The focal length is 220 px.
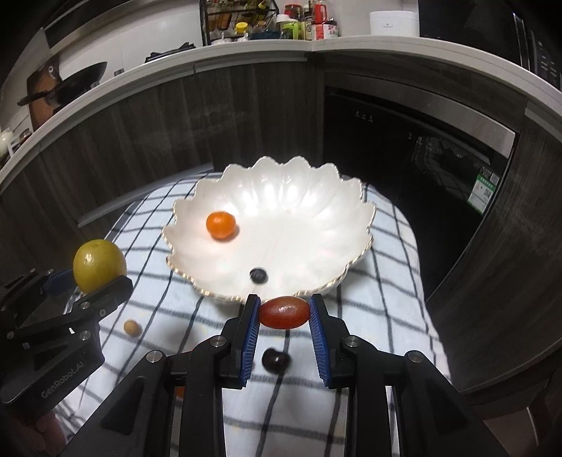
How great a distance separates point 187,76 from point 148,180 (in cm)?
35.4

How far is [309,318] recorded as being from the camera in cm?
11.6

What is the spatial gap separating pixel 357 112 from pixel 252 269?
515 mm

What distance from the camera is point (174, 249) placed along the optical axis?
248mm

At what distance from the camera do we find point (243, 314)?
0.099m

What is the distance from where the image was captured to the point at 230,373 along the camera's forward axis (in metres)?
0.064

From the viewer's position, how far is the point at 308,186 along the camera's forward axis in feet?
1.184

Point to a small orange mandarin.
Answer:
(220,225)

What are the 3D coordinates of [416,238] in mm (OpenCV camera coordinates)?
(342, -10, 488)

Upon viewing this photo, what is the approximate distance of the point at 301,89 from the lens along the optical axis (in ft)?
1.951

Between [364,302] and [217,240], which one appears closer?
[364,302]

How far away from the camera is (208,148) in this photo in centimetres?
61.9

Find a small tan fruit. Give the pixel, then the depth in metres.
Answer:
(132,328), 0.211 metres

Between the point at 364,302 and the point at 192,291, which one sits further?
the point at 192,291

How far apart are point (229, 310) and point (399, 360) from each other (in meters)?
0.217

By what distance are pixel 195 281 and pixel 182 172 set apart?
55.2 cm

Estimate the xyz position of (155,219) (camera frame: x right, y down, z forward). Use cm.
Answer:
(-26.0, -4.6, 38.0)

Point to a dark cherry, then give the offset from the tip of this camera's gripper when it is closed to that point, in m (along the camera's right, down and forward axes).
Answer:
(276, 359), offset (-0.009, 0.075, 0.056)

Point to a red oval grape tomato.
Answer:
(283, 312)

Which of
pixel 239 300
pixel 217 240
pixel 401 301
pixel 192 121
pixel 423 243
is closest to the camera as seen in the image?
pixel 239 300

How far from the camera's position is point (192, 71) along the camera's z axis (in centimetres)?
42.8

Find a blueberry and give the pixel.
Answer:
(258, 275)
